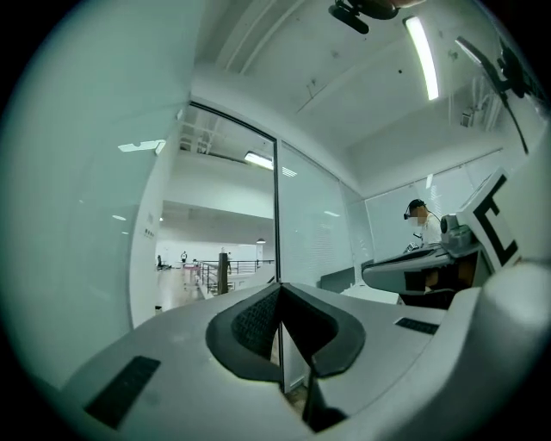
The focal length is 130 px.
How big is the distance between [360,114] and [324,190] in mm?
2073

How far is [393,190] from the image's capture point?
7.172ft

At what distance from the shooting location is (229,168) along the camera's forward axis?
8.716 ft

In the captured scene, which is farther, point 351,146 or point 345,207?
point 351,146

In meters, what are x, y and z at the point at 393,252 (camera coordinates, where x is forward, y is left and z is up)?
(2.088, -2.326, -0.666)

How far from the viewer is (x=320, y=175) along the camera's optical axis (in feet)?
5.102

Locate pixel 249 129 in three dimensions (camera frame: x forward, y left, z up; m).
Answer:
(1.024, 0.259, 0.817)

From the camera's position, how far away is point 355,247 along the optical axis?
1723 mm

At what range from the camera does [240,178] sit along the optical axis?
9.097 feet

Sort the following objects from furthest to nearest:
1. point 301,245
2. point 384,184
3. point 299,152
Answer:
1. point 384,184
2. point 299,152
3. point 301,245

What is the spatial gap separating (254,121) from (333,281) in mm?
1712

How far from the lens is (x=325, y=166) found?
5.537 ft

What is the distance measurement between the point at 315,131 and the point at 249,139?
3.888ft

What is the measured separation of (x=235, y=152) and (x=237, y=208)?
1187mm

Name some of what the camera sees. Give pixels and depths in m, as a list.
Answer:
- frame post (275, 216): 0.969 m

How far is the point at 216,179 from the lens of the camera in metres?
2.447

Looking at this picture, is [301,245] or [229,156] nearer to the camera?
[301,245]

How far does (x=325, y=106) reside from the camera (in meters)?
1.817
